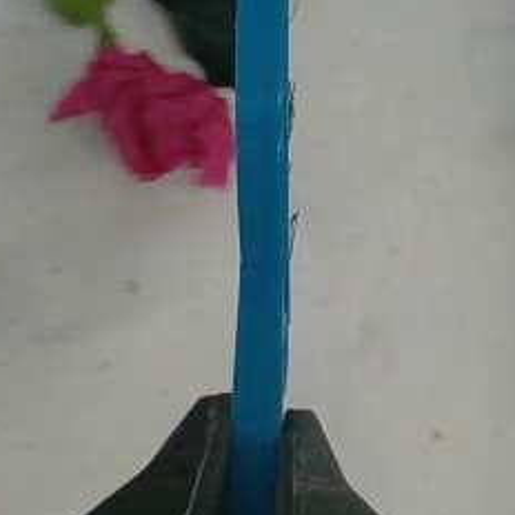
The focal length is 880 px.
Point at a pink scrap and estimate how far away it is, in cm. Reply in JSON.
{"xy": [167, 123], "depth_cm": 29.8}
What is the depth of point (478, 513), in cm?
47.0
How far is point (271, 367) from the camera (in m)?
0.13
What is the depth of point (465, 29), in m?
0.40
